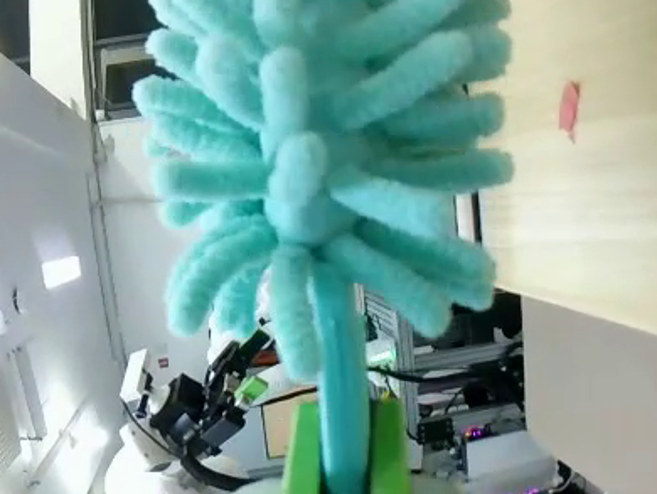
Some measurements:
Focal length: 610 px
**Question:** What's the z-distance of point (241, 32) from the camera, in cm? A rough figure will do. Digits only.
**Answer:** 10

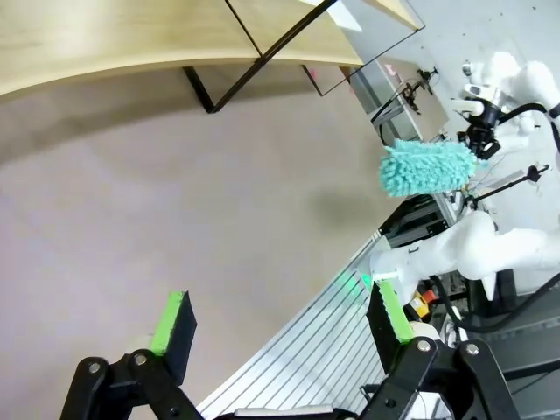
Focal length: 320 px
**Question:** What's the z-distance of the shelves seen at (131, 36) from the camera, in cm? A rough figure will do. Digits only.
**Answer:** 30

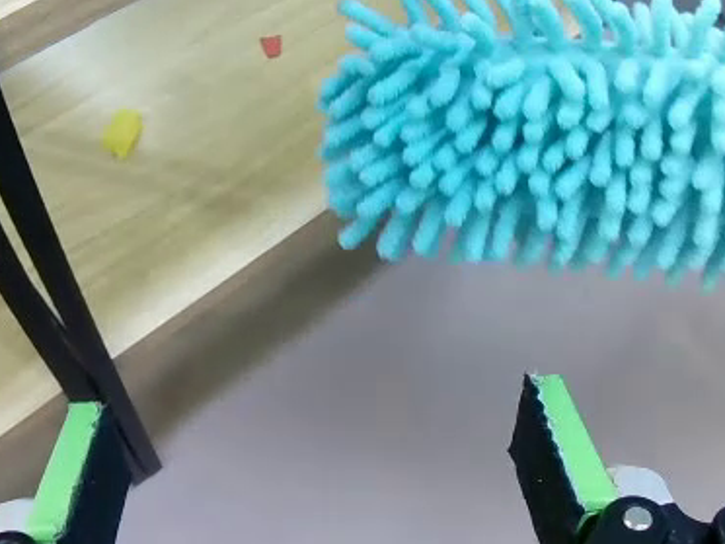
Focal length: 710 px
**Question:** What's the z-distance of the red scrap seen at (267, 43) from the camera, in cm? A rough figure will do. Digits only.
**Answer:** 40

